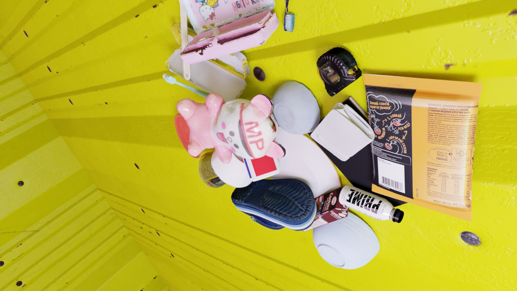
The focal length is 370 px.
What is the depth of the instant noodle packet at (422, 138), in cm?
55.2
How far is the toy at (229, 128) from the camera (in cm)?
72.2
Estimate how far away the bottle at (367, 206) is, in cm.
68.2
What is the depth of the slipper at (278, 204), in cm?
83.5
